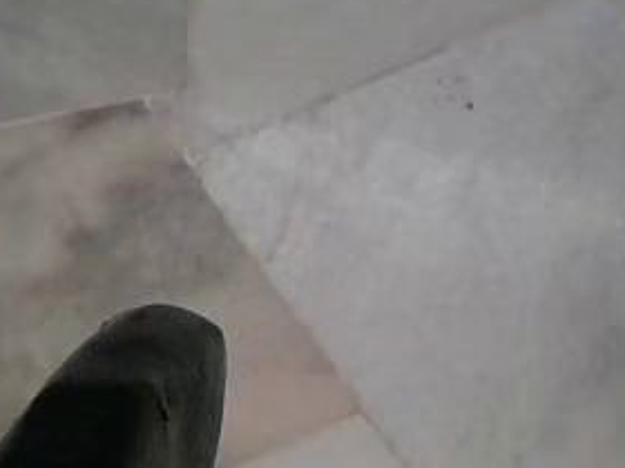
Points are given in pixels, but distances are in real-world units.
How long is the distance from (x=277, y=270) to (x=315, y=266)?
0.030 meters

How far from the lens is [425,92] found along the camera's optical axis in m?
0.663

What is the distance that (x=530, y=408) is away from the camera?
633mm

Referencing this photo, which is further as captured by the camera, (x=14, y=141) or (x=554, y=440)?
(x=14, y=141)

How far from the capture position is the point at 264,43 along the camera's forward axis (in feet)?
2.293

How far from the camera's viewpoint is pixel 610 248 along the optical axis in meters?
0.622

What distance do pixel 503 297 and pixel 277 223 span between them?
0.581 ft

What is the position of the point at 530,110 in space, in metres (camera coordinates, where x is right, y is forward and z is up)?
(0.154, 0.641, 0.087)

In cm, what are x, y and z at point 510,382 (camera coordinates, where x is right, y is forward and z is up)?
(14.1, 63.8, -10.7)

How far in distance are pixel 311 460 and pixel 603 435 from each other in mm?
216

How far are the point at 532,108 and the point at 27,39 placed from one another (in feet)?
1.325

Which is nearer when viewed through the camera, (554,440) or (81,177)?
(554,440)

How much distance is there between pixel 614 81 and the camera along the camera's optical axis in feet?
2.053

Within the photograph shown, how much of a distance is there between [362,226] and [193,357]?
587 millimetres

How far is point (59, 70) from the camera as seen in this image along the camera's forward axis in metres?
0.753

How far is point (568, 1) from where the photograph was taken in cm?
63.6

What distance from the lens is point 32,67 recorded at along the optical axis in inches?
29.92

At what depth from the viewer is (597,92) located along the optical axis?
629 millimetres

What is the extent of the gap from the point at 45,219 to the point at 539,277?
0.392 meters

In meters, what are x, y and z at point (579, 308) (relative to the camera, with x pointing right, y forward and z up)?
(0.188, 0.627, -0.053)

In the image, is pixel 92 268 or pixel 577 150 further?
pixel 92 268
